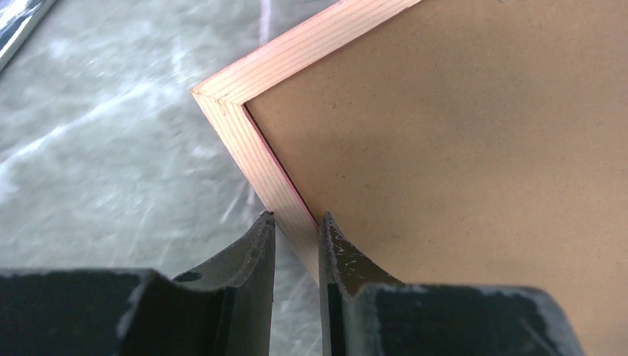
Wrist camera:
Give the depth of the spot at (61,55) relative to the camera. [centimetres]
13.0
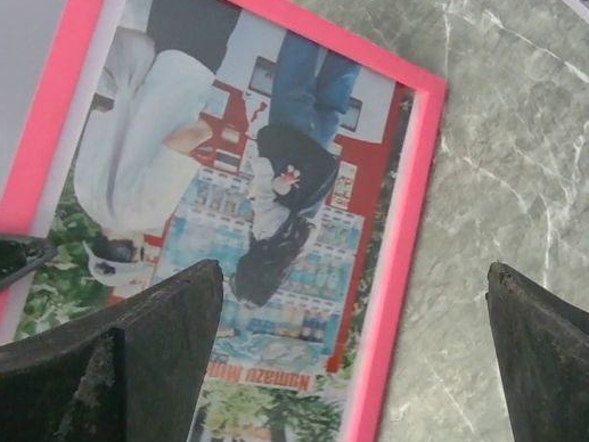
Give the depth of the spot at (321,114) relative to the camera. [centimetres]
43.9
